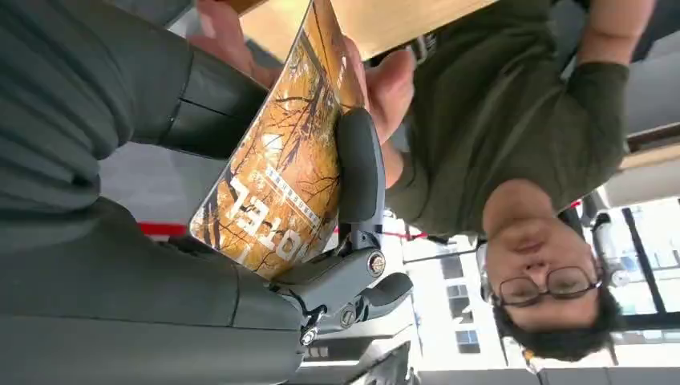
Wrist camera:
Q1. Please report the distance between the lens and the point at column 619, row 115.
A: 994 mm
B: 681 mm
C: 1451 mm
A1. B

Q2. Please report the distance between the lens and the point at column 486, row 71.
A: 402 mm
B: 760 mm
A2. B

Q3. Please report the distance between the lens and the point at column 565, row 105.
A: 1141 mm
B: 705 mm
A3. B

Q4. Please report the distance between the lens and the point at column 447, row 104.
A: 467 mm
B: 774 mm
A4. B

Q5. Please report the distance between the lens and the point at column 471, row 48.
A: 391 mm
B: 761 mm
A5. B

